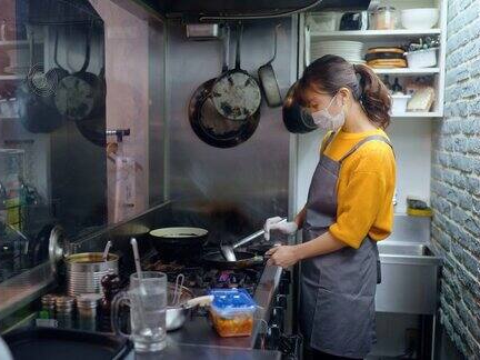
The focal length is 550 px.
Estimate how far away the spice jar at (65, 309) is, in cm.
145.7
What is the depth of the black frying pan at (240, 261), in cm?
204.9
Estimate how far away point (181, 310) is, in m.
1.406
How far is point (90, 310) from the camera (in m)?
1.479
